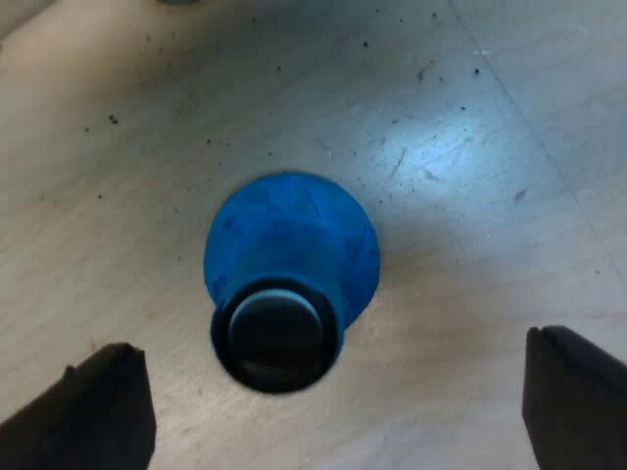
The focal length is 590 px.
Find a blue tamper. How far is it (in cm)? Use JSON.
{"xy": [292, 261], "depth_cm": 11.9}
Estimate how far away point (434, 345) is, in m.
0.187
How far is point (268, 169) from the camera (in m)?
0.175
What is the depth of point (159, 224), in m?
0.178
